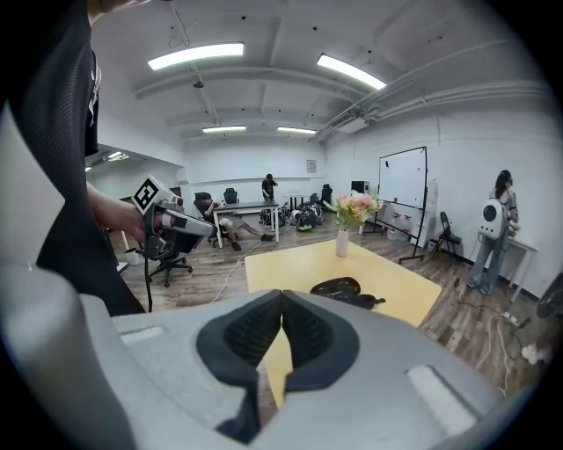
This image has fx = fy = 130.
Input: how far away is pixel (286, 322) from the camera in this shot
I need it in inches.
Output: 3.8 in.
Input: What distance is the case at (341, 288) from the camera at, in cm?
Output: The case at (341, 288) sits about 37.5 cm away.
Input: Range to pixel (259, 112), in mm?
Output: Roughly 3622 mm.
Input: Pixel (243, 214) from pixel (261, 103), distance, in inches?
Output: About 151.3 in.
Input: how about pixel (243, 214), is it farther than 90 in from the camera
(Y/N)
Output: Y
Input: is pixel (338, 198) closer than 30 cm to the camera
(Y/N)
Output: N
